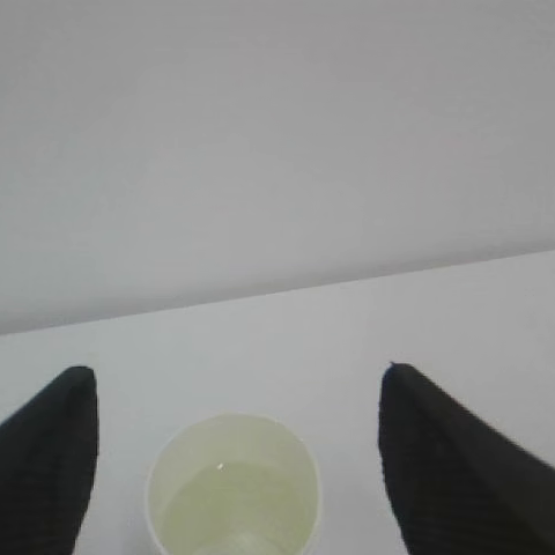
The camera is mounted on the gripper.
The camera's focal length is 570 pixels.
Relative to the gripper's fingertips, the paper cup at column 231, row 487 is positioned 2 mm left, 157 mm down and 147 mm forward.
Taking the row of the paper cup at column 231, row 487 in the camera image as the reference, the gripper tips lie above it.
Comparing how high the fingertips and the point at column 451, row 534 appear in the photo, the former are higher.
